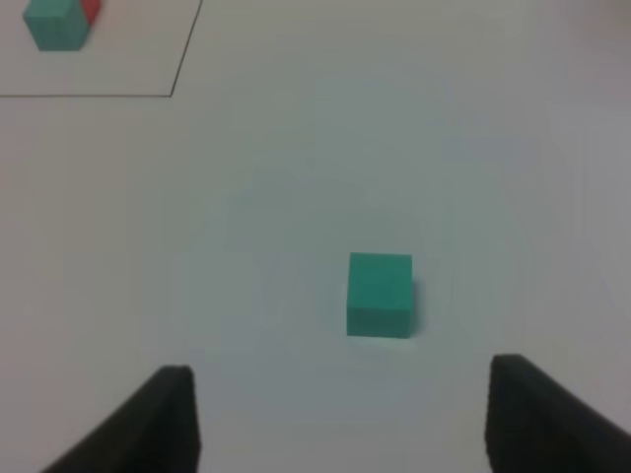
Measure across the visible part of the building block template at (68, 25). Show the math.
True size ≈ 5.8 cm
Endpoints: (28, 25), (91, 25)
Size in the image = 91 − 28 = 63 px
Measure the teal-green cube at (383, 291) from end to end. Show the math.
True size ≈ 5.4 cm
Endpoints: (381, 337), (385, 255)
Size in the image = √((385 − 381)² + (337 − 255)²) = 82 px
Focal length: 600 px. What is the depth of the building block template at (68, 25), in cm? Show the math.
Depth = focal length × true size ÷ size in the image = 600 × 5.8 ÷ 63 = 55.2 cm
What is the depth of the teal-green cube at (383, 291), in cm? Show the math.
Depth = focal length × true size ÷ size in the image = 600 × 5.4 ÷ 82 = 39.5 cm
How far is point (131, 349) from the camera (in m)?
0.391
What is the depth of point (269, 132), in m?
0.508
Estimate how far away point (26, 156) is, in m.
0.497
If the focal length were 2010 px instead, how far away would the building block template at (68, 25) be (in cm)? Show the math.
Depth = focal length × true size ÷ size in the image = 2010 × 5.8 ÷ 63 = 185.0 cm
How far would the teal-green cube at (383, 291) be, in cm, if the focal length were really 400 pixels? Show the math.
Depth = focal length × true size ÷ size in the image = 400 × 5.4 ÷ 82 = 26.3 cm
